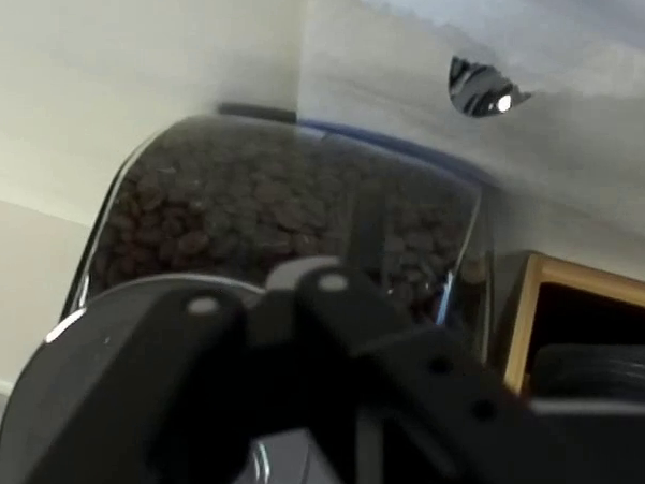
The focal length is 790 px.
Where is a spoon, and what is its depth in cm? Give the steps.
Position in the image: (479, 88)
Opposite edges: (449, 83), (521, 102)
Apparent size = sqrt((521 - 449)^2 + (102 - 83)^2) = 74 px
Physical size: about 2.7 cm
Depth = focal length * physical size / apparent size = 790 * 2.7 / 74 = 28.8 cm
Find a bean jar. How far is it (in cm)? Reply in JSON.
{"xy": [276, 220], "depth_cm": 27.4}
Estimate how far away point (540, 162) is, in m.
0.32
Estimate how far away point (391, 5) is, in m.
0.28
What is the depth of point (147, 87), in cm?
36.3
